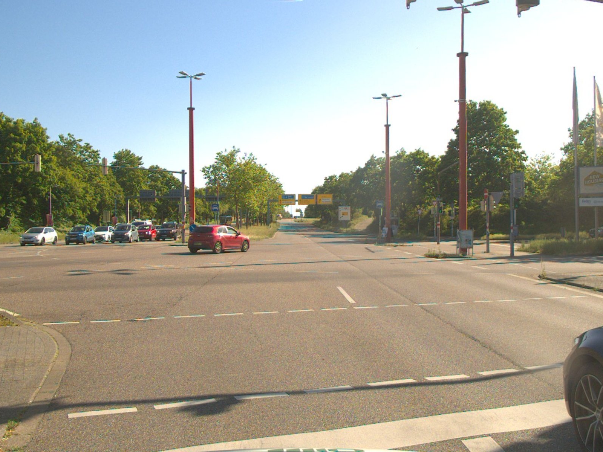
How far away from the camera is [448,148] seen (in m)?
68.7

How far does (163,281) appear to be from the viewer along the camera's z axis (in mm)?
16293

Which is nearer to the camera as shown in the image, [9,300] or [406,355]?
[406,355]

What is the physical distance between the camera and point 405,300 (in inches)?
509

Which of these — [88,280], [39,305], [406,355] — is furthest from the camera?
[88,280]

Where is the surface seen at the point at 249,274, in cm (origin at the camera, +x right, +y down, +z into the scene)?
(-161, 142, 1873)

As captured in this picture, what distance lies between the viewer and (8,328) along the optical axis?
908cm

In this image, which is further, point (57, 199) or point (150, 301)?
point (57, 199)

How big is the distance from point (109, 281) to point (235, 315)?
702cm

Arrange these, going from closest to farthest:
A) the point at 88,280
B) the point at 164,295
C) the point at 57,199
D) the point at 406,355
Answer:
the point at 406,355 < the point at 164,295 < the point at 88,280 < the point at 57,199

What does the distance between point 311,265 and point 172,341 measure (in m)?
14.3

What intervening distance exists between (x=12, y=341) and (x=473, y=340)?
6.27 m

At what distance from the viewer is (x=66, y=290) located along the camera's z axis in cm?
1395

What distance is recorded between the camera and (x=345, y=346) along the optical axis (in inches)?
313

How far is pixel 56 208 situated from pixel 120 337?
231 ft

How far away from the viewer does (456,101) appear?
32233 mm

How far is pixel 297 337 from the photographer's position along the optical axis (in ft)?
28.1

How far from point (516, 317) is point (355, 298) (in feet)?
11.4

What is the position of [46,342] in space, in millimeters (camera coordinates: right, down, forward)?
(-3435, 1494, 8103)

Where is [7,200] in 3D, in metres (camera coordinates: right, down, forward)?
(-32.38, -2.61, 66.13)

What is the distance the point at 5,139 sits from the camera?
62410 millimetres

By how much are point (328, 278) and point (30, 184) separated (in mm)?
55001

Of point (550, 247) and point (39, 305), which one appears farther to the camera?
point (550, 247)
